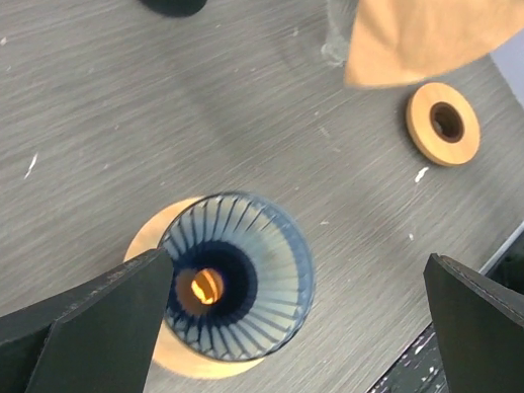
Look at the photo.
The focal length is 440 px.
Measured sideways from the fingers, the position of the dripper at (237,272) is 43 millimeters left.
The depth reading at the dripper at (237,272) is 309 millimeters.
